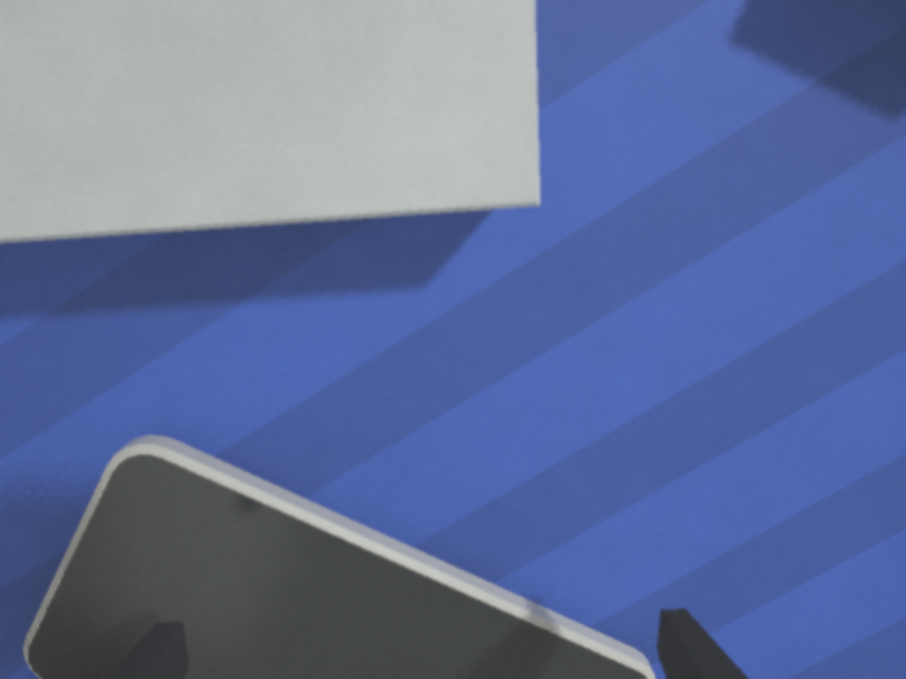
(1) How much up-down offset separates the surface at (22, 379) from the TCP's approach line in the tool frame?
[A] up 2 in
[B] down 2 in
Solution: A
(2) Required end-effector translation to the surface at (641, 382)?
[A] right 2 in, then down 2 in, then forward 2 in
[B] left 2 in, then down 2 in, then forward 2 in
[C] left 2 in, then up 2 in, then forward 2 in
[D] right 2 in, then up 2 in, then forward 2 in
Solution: D
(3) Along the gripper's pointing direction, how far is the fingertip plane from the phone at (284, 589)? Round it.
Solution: 1 in
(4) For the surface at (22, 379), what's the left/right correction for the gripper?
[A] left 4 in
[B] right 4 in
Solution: A
